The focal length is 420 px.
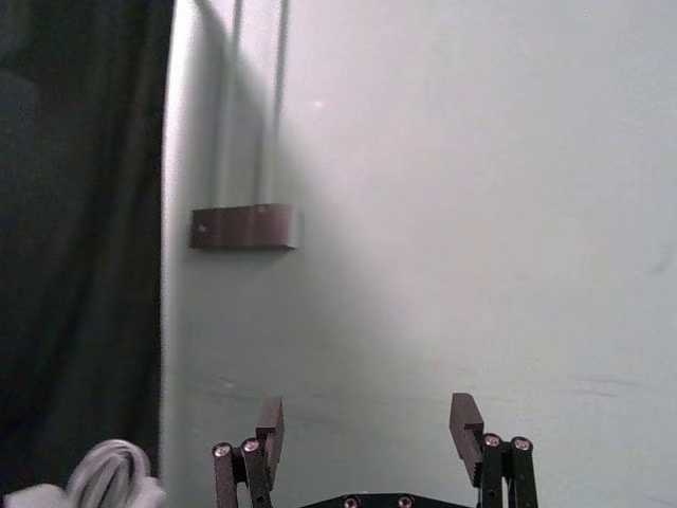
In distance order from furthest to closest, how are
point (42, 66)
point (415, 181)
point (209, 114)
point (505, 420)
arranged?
point (209, 114), point (42, 66), point (415, 181), point (505, 420)

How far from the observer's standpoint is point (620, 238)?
23.50 inches

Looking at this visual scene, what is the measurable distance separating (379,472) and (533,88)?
2.284 ft

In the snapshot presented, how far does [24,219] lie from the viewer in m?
0.765

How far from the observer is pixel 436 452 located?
0.683m

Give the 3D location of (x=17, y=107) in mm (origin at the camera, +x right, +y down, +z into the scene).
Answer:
(-587, -270, 755)

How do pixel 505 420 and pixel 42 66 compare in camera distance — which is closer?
pixel 505 420

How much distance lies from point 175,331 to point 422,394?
596 millimetres

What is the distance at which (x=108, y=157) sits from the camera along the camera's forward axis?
87.7 centimetres

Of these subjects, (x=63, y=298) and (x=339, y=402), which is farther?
(x=63, y=298)

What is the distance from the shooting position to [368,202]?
0.779m

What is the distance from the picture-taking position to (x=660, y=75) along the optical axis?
59.5 centimetres

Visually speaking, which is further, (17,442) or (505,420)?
(17,442)

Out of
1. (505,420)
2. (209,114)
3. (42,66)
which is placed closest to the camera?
(505,420)

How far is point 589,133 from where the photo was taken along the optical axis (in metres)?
0.627

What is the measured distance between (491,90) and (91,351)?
3.010 feet

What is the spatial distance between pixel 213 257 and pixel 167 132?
12.42 inches

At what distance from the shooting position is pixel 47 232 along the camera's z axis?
0.794 metres

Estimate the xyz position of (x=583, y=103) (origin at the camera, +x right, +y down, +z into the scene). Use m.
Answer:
(0.377, -0.233, 0.635)

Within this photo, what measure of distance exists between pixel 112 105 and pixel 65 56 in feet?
0.378

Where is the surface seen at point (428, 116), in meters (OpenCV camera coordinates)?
(0.162, -0.246, 0.740)

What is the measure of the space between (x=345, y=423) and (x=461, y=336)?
0.884ft

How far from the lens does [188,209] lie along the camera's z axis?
95.0 cm
